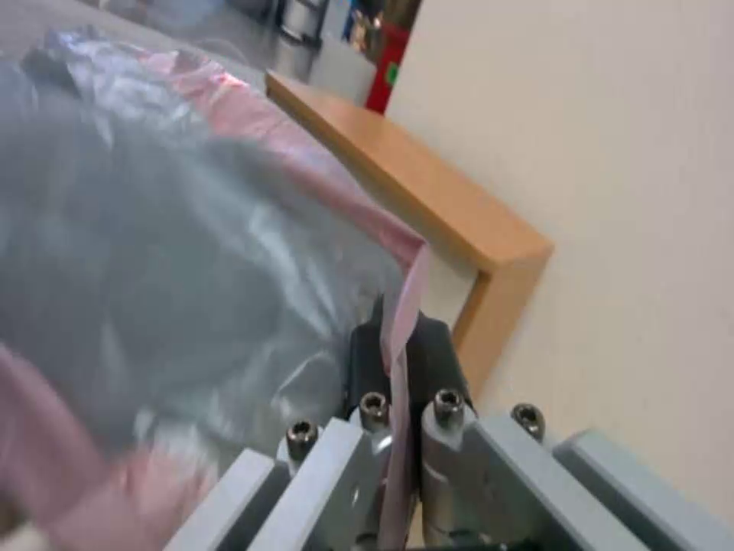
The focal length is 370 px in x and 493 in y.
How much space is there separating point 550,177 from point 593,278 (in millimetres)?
145

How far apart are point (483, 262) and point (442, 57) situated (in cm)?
48.7

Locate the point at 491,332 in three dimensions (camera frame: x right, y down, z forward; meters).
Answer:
(0.171, 0.057, 0.511)

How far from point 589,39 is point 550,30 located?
0.062 meters

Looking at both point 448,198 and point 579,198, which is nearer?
point 448,198

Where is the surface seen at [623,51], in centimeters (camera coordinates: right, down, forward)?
(39.5, -26.0, 56.4)

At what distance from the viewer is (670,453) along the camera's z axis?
56.6 centimetres

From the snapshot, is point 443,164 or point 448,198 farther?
point 443,164

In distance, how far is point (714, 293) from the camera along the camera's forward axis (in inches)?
20.63

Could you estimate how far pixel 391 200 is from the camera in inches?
16.69

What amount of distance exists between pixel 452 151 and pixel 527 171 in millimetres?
148

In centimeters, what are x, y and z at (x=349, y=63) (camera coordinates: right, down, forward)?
(-5.5, -49.2, 114.1)

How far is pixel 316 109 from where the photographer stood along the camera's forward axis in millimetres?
487

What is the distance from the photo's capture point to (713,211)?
1.699ft

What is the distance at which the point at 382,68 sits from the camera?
3.278ft

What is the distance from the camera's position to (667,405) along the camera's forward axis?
564 millimetres

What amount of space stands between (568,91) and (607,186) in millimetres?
134

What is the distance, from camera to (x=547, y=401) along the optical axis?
664 millimetres

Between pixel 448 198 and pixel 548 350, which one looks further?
pixel 548 350

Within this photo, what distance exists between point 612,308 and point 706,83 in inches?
10.48

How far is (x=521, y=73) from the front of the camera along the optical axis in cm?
65.3
